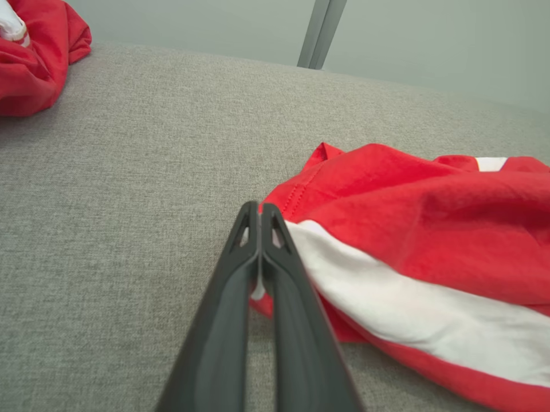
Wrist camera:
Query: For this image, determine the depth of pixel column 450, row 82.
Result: ~0.723 meters
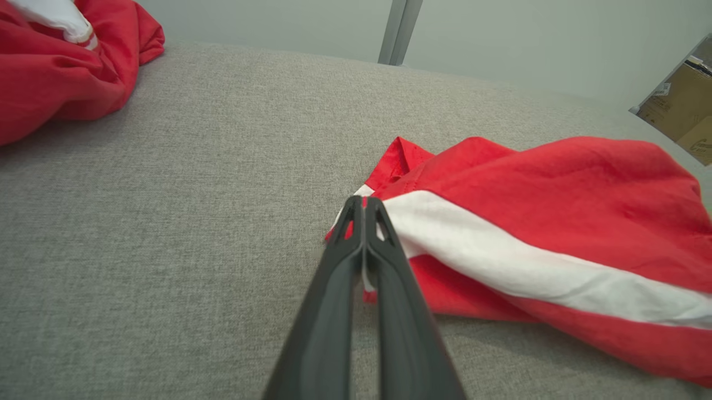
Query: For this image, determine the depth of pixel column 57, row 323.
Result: ~0.102 meters
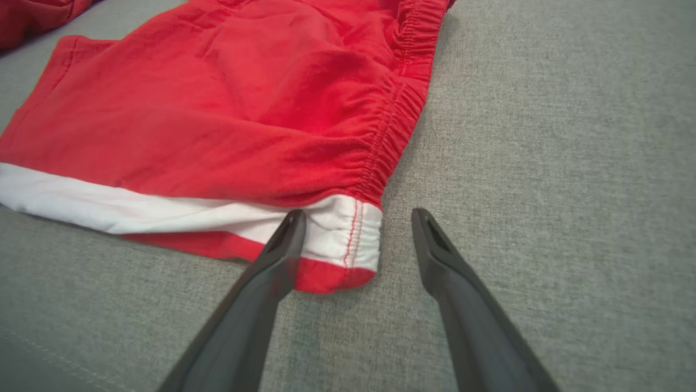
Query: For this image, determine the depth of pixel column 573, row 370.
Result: ~0.080 meters
